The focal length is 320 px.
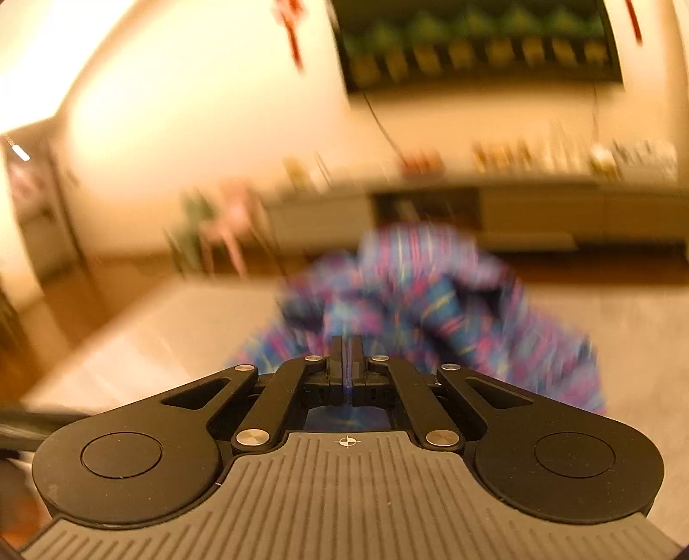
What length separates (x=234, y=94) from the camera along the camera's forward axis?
1.79 m

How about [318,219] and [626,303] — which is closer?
[626,303]

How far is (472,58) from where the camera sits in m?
1.14

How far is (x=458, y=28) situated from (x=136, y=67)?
271.7 centimetres

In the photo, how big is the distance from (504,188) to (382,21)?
101.3cm

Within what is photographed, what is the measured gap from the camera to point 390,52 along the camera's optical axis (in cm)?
126.2

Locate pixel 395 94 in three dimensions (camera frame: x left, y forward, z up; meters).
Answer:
(-0.229, 1.448, 0.982)

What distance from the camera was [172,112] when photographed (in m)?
2.04

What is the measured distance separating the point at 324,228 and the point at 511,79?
3.976ft

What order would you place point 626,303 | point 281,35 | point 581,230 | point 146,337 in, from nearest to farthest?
1. point 626,303
2. point 146,337
3. point 581,230
4. point 281,35

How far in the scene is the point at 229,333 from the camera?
1.478ft

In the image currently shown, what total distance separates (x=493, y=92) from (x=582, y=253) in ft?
2.94

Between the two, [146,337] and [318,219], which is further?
[318,219]

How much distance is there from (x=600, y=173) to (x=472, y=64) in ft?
2.55

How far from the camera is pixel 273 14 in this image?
4.667 ft

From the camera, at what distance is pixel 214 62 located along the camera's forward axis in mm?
1709

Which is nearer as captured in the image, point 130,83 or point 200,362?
point 200,362

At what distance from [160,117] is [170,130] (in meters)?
0.19

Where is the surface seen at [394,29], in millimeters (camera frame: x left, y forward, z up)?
(-210, 1188, 1235)

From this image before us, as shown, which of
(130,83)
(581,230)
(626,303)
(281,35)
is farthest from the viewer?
(130,83)

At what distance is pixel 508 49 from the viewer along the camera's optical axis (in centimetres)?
104.8

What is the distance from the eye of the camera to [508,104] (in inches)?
49.50

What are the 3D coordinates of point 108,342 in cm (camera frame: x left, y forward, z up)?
(47.1, 48.9, -11.3)
